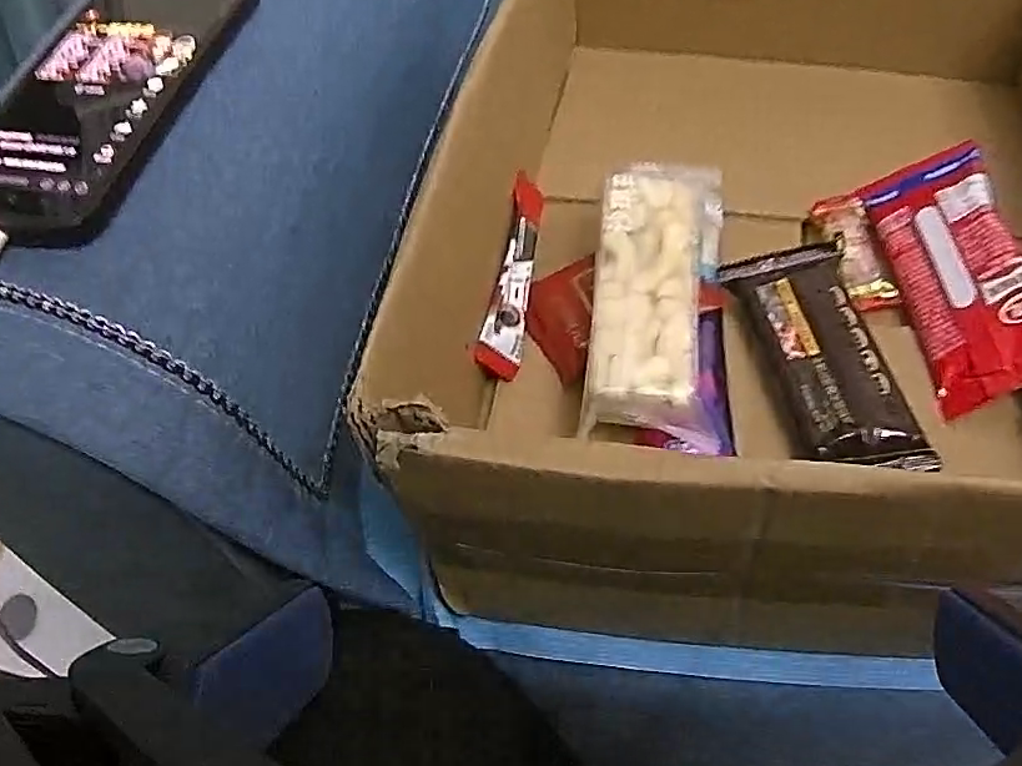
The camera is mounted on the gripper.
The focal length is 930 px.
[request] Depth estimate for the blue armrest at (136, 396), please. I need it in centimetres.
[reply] 25.7 cm.
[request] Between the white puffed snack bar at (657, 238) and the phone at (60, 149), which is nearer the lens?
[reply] The phone.
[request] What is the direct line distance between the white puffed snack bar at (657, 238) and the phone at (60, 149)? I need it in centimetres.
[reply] 23.3 cm.
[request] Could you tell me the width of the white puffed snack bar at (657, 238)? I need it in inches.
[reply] 1.6 in.
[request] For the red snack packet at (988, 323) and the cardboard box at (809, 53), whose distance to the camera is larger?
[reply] The cardboard box.
